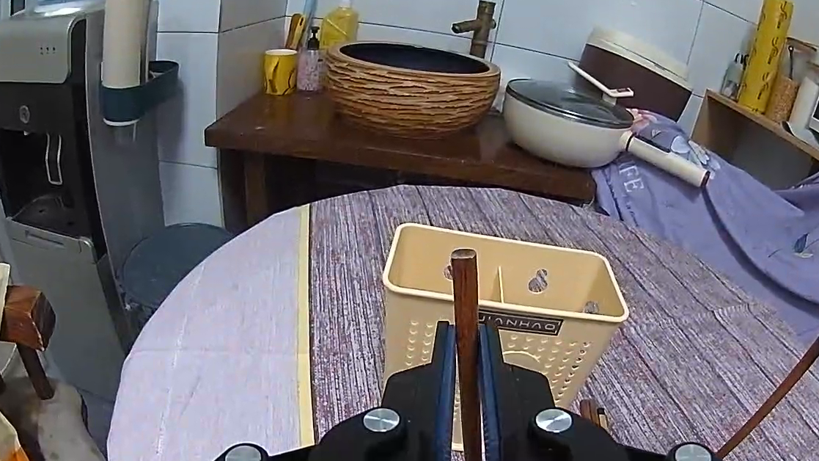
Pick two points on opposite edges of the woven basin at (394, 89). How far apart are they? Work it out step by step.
Physical span ≈ 34.1 cm
Opposite edges: (327, 78), (492, 102)
Span in the image = √((492 - 327)² + (102 - 78)²) = 167 px
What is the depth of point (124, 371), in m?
0.29
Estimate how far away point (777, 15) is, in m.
0.96
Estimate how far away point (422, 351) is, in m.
0.26
